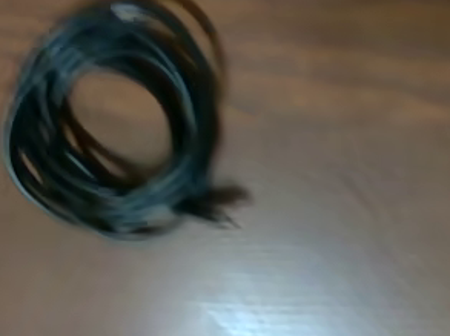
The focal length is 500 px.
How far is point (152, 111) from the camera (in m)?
0.241
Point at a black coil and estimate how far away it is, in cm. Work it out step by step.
Pixel: (122, 36)
Edges: (3, 128), (218, 104)
Size in the image = √((218 - 3)² + (128 - 104)²) = 216 px
True size ≈ 11.0 cm
Distance = focal length · true size / size in the image = 500 · 11.0 / 216 = 25.5 cm
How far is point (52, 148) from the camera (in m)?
0.249
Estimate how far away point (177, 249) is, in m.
0.252
